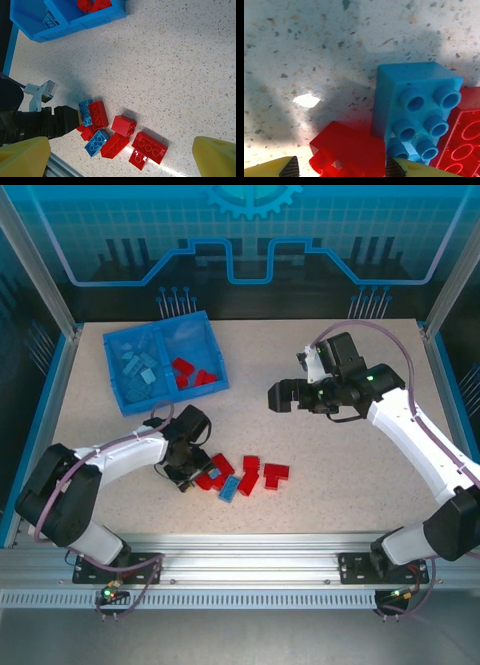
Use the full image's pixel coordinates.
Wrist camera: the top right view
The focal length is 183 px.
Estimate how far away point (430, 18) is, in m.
0.08
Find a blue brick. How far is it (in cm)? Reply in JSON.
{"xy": [414, 108], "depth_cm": 7.7}
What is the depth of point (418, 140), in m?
0.09
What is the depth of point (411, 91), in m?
0.07
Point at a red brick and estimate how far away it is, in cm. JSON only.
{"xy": [353, 165], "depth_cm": 7.8}
